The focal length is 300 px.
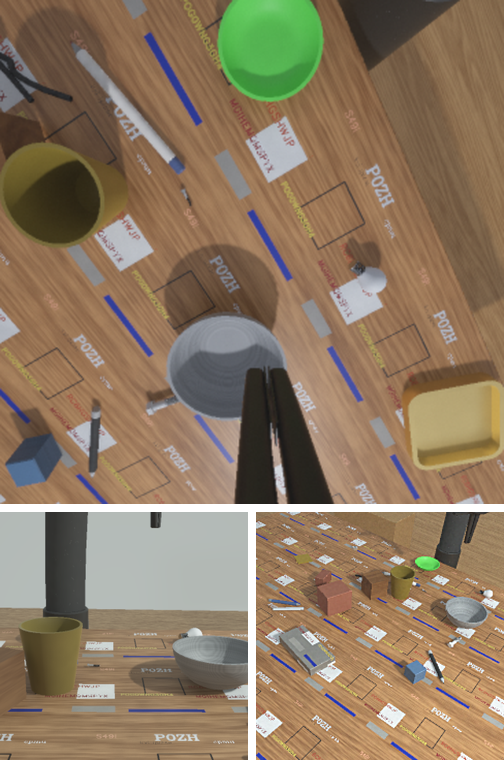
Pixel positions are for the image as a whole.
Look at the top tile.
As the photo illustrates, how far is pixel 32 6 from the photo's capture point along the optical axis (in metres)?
0.232

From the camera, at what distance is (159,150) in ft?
0.843

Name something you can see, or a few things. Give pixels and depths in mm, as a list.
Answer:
- bulb (368, 277): 285 mm
- bolt (159, 404): 325 mm
- bowl (220, 363): 321 mm
- cup (59, 194): 248 mm
- pen (128, 109): 247 mm

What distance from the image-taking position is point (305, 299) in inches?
12.25

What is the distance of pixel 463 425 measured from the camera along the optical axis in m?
0.358

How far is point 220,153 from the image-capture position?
26.9cm

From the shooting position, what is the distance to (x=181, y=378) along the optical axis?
29.6 cm

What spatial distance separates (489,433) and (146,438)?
405mm

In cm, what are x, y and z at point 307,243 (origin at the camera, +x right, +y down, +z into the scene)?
(5.4, -0.9, 29.5)

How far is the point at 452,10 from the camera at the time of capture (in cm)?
107.1

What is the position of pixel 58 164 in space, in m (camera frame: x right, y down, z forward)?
(-0.155, -0.070, 0.228)

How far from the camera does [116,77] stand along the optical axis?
0.816 feet
